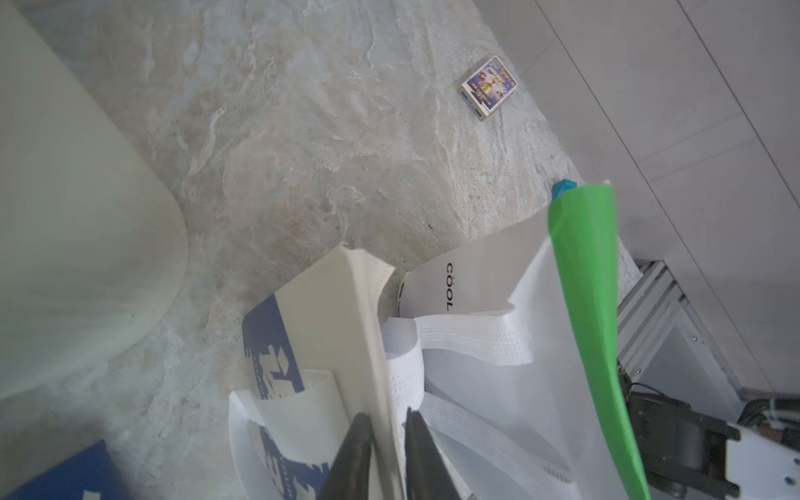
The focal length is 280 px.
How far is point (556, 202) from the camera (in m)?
0.116
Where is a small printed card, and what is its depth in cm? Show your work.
Location: (490, 86)
Edge pixels: (475, 72), (502, 102)
Apparent span = √((502 - 475)² + (102 - 72)²) = 40 px
Actual span ≈ 6.1 cm
Depth = focal length × actual span / apparent span = 280 × 6.1 / 40 = 42.7 cm
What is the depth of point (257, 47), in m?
0.353
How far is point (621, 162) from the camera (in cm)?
47.0
